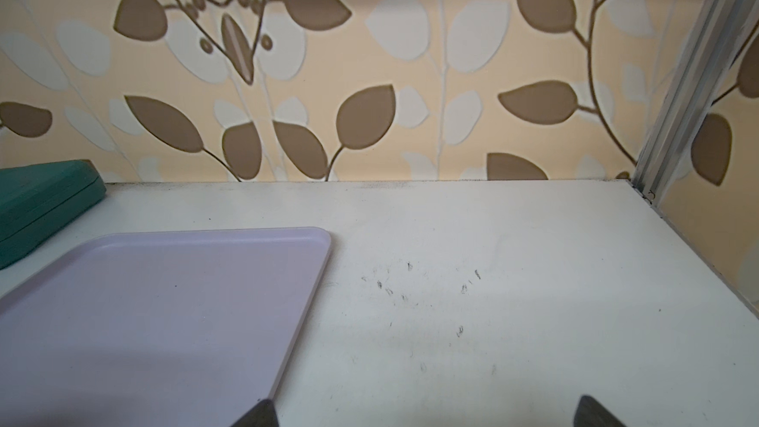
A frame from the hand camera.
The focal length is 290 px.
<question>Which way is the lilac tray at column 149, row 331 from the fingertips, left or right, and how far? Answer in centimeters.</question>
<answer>left 24.3 centimetres</answer>
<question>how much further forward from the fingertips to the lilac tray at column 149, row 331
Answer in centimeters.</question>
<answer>13.7 centimetres</answer>
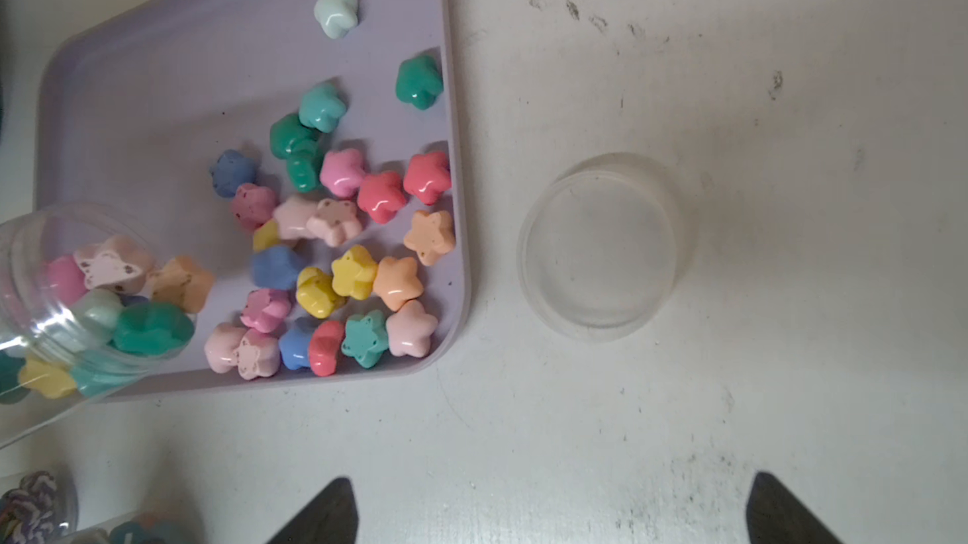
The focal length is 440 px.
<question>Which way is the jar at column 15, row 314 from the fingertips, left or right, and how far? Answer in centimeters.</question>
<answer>left 20.2 centimetres</answer>
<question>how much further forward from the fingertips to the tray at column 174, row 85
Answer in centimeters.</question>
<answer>23.1 centimetres</answer>
